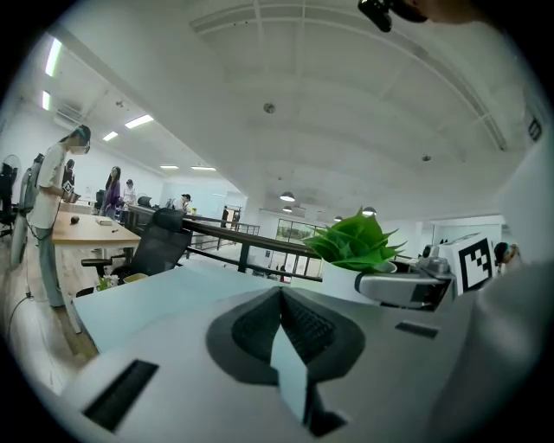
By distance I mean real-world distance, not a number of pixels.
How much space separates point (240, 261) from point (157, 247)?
2.135 ft

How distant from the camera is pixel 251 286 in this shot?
674 millimetres

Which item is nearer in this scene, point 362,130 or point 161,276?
point 161,276

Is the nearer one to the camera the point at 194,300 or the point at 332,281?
the point at 332,281

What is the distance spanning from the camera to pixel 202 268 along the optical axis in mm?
734

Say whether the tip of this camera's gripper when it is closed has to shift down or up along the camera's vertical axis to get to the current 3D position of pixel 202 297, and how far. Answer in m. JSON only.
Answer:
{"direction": "down", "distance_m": 0.269}

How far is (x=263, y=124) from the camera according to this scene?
2876 mm

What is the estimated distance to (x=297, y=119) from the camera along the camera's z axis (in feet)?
8.467

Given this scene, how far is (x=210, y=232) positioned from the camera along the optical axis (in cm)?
94.9

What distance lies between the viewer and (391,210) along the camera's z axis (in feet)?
13.665

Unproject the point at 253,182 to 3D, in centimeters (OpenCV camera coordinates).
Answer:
(-98.7, -160.5, 504.3)

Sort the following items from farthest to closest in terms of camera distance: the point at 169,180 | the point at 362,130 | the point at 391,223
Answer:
the point at 169,180, the point at 391,223, the point at 362,130

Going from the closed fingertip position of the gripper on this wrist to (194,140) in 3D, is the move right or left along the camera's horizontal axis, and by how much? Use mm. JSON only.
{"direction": "left", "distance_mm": 1419}

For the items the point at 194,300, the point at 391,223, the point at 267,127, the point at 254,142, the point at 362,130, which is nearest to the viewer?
the point at 194,300

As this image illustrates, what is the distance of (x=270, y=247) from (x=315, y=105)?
2945 millimetres

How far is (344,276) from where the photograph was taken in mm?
138

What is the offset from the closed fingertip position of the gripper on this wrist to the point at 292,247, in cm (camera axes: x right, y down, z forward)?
(9.3, 13.0, 79.6)

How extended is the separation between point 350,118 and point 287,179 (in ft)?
11.755

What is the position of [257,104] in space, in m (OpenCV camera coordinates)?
(-0.446, -2.595, 2.266)

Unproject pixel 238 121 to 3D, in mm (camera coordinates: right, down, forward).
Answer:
(-940, -2408, 2590)

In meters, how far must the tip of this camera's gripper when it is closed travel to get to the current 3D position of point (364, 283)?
0.082

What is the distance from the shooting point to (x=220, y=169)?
2.818 m

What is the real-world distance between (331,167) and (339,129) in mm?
1593

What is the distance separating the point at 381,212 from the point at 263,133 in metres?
5.618

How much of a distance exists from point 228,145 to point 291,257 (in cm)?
698.1

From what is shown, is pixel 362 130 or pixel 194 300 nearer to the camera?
pixel 194 300

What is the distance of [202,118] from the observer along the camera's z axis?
5.522ft
